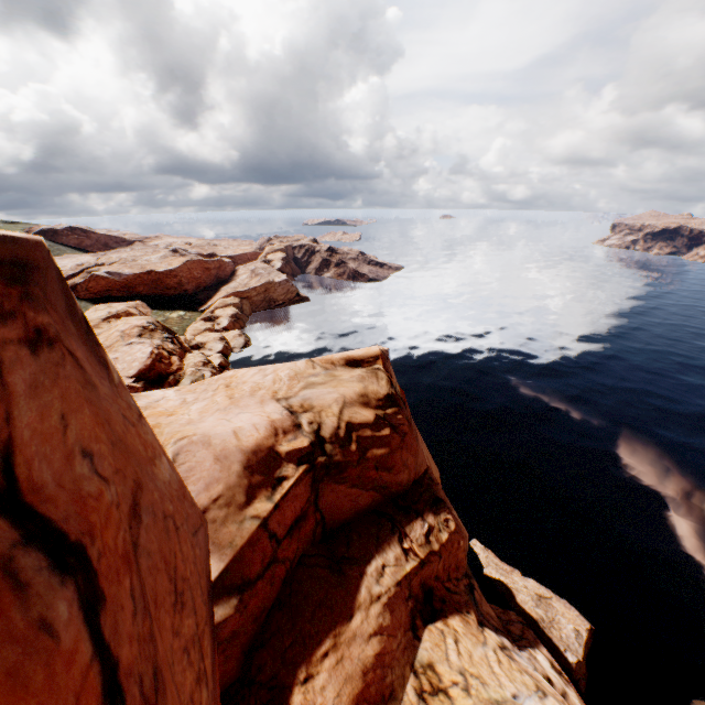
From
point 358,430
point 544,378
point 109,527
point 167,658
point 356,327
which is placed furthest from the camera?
point 356,327

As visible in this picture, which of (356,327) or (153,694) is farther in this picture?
(356,327)

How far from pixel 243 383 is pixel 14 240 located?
14890mm

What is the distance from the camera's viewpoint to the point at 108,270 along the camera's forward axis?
7638 cm

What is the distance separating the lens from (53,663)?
5.77 feet

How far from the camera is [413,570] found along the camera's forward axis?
1355 centimetres

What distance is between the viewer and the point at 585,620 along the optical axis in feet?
80.8

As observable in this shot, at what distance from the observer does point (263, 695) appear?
919 cm

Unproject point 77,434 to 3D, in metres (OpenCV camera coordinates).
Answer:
(-2.46, 0.74, 3.16)

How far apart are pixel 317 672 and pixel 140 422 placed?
9468 mm

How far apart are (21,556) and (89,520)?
71 cm

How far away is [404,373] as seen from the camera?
58.6 meters

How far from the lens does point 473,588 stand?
15758 millimetres

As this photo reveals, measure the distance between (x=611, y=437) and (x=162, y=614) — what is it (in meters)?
52.9

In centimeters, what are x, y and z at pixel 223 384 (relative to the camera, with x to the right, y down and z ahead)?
(-649, 163, 1769)

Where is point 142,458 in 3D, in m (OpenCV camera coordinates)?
(-2.85, 1.45, 4.79)

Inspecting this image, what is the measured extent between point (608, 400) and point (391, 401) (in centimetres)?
4861

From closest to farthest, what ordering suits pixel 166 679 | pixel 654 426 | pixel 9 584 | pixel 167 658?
pixel 9 584 < pixel 166 679 < pixel 167 658 < pixel 654 426

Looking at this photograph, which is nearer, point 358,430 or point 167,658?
point 167,658

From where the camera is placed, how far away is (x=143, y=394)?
54.2ft

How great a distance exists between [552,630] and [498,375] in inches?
1557

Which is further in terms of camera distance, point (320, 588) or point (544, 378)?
point (544, 378)

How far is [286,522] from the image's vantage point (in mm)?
12117
